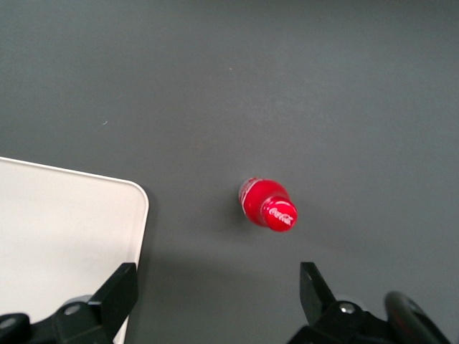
**Question:** What's the left-right, up-down, front-back correction to get the jaws on the bottle? Reply in plain English.
**Answer:** Along the gripper's own axes, the bottle is offset from the fingertips by 38 millimeters right, 16 millimeters up and 70 millimeters forward.

